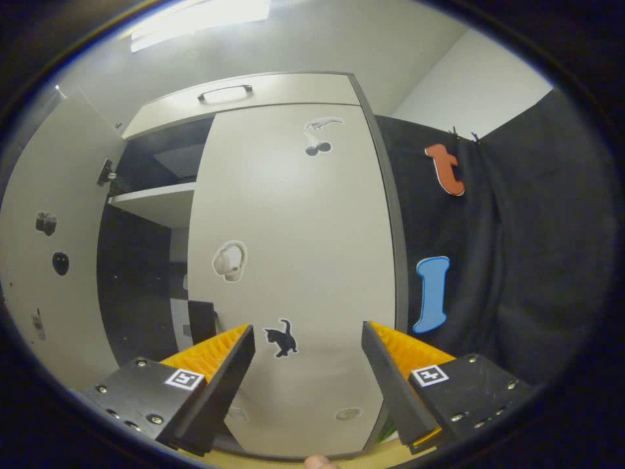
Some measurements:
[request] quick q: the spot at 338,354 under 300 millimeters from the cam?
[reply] Yes.
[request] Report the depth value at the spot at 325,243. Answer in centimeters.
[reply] 22.7 centimeters.
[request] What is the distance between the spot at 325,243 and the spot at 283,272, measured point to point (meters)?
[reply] 0.057 meters.
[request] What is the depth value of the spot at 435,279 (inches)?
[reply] 24.3 inches.
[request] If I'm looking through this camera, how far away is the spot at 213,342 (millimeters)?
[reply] 108 millimeters.
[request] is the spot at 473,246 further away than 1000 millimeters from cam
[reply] No.
